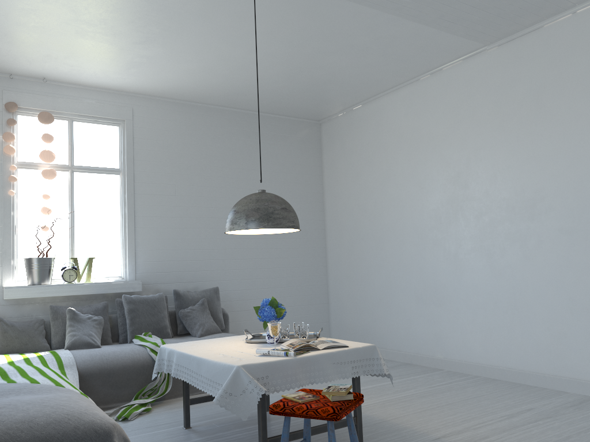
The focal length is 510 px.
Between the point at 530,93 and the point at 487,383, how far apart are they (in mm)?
3058

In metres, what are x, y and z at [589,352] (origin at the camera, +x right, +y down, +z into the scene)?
(2.75, 1.14, 4.76)

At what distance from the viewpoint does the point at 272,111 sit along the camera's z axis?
773 centimetres

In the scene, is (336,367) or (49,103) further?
(49,103)

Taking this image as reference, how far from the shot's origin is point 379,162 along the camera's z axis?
282 inches

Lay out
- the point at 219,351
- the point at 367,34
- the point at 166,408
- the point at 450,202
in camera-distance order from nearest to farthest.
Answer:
the point at 219,351
the point at 166,408
the point at 367,34
the point at 450,202

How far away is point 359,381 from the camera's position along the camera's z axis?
11.9 ft

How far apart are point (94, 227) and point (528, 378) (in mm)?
5275

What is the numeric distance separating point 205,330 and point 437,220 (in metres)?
3.11

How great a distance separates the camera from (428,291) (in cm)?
641

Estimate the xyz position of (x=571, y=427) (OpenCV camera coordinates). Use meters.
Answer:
(2.09, 1.50, 3.87)

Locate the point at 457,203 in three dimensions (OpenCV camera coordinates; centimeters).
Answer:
(192, -32, 605)

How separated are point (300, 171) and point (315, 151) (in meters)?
0.46

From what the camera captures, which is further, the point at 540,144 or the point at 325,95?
the point at 325,95

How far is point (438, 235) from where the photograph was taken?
6.29 m

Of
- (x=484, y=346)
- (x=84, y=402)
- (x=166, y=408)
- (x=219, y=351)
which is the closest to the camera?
(x=84, y=402)

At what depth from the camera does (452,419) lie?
13.8 ft

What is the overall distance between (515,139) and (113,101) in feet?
16.0

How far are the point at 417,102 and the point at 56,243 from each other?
15.8 ft

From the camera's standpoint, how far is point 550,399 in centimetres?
469

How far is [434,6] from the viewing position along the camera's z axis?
15.6 feet

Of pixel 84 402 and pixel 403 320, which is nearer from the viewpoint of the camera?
pixel 84 402

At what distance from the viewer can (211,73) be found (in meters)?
6.17
